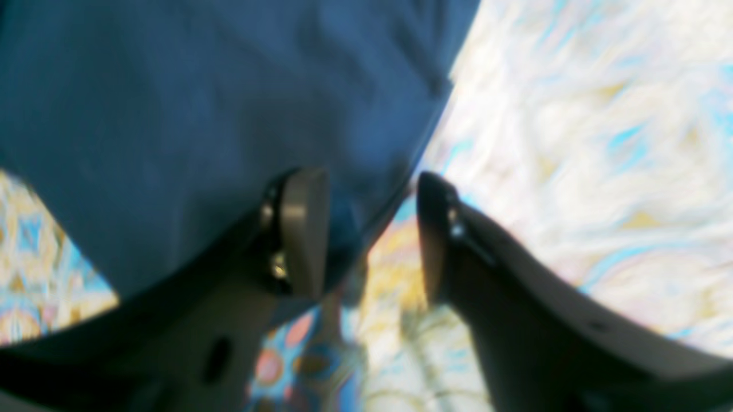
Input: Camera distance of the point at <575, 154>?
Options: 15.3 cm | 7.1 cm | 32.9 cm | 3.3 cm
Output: 15.3 cm
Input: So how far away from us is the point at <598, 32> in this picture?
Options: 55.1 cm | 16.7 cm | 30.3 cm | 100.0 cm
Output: 16.7 cm
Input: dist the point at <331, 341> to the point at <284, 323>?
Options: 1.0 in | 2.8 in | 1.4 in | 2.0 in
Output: 1.0 in
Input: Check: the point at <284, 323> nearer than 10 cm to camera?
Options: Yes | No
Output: No
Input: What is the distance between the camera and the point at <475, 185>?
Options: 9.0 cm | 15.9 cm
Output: 15.9 cm
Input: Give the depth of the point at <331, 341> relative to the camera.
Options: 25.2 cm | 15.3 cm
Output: 15.3 cm
